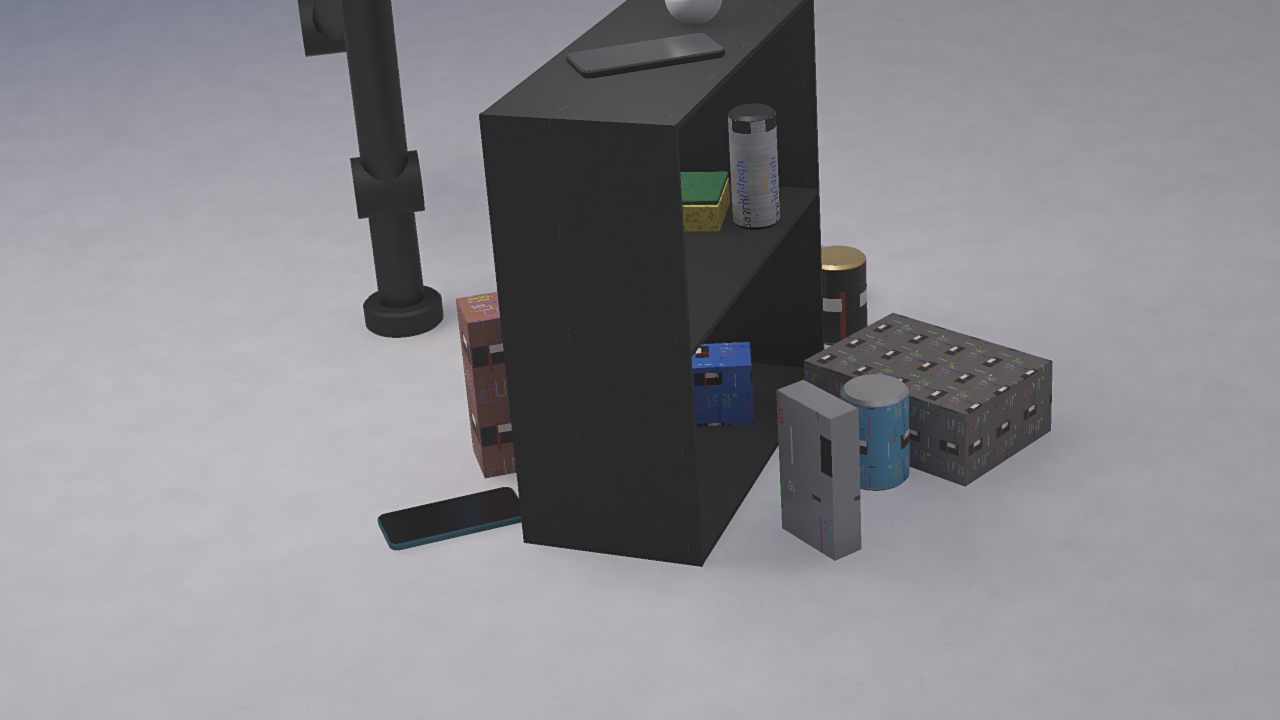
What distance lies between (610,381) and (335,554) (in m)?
0.375

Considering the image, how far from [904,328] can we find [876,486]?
0.249m

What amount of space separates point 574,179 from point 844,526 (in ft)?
1.506

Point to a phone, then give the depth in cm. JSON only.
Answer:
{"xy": [450, 518], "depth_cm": 220.9}

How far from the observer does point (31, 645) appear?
2.048m

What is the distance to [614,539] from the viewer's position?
212.3 centimetres

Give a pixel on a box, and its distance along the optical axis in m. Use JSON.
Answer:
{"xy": [819, 469], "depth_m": 2.064}

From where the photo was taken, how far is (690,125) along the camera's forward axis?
2408mm

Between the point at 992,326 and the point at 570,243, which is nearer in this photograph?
the point at 570,243

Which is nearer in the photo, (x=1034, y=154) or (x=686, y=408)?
(x=686, y=408)

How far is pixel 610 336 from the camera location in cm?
201.8

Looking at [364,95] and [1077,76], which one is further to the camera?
[1077,76]

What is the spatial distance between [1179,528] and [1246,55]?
165.0cm

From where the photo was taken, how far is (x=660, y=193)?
6.329 feet

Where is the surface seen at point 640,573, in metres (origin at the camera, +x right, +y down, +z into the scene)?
(0.001, 0.221, 2.095)

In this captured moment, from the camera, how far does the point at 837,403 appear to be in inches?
80.71

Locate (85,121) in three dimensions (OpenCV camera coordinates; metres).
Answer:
(-0.990, -0.426, 3.613)

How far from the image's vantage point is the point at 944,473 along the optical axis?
2.228 m

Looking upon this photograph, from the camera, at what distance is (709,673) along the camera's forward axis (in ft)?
6.309
